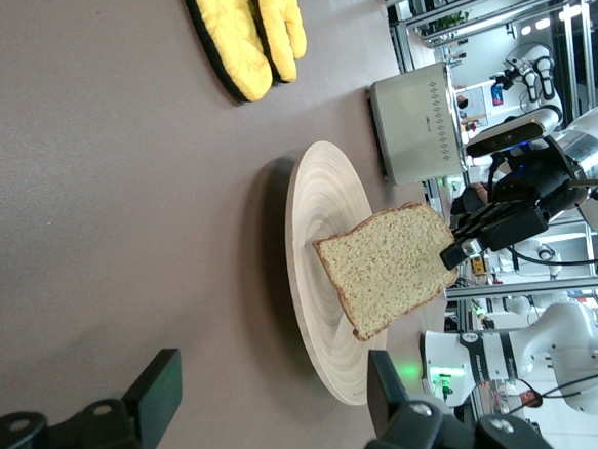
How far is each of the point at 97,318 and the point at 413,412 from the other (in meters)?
0.17

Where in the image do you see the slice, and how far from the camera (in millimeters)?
[388,270], 460 millimeters

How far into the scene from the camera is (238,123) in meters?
0.38

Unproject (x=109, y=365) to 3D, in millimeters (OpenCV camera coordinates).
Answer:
(-103, 76, 213)

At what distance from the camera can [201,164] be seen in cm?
31.6

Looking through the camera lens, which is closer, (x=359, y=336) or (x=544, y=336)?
(x=359, y=336)

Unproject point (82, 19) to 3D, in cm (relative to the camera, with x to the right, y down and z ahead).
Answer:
(-12.9, -12.2, 23.6)

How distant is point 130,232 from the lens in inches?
9.50

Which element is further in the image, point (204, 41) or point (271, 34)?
point (271, 34)

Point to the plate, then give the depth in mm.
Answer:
(321, 204), 481 mm

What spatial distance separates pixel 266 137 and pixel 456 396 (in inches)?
34.72

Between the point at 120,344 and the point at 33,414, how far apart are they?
12.0cm

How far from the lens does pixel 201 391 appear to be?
0.895 ft

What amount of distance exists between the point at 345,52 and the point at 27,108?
70.4cm

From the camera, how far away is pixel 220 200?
1.085ft

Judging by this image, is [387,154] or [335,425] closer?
[335,425]

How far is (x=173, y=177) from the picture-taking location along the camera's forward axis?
285 mm

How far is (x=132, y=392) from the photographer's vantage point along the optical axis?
0.12 meters

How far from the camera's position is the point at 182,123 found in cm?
30.3
